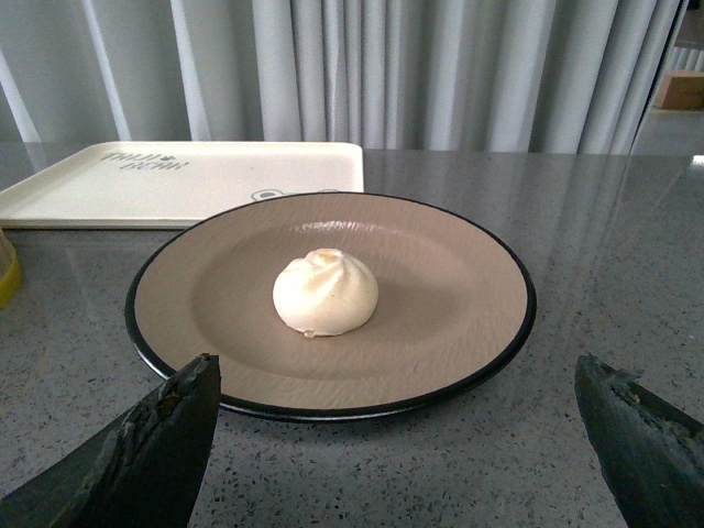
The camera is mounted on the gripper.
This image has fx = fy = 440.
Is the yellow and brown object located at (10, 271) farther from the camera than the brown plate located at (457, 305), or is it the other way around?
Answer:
The yellow and brown object
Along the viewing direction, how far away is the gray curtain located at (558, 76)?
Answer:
Approx. 61.0 cm
